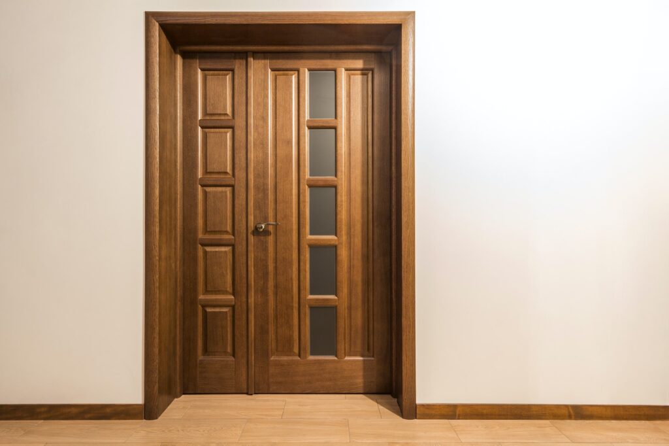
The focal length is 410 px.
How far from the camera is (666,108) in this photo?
6.64 feet

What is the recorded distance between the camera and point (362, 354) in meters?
2.31

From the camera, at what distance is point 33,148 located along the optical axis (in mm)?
2041

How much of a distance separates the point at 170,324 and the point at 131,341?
210 millimetres

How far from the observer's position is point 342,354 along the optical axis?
90.4 inches

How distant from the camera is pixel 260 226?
2285 millimetres

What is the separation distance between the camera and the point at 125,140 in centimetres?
205

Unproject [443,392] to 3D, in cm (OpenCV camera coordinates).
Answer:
(54, 84, 204)

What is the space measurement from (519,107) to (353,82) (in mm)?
877

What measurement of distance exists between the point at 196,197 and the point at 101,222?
0.48 meters

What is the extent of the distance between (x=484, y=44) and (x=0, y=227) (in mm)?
2563

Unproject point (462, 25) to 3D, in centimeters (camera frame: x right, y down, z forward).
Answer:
(63, -97, 203)

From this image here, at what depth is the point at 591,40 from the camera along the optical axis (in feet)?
6.64

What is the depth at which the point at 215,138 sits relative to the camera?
2.30 m

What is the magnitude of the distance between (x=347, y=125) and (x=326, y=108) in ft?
0.50

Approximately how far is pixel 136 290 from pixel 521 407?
199 centimetres

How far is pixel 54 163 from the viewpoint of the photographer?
2043 millimetres

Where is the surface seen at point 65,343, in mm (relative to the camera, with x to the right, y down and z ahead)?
(-1334, 597, 2039)
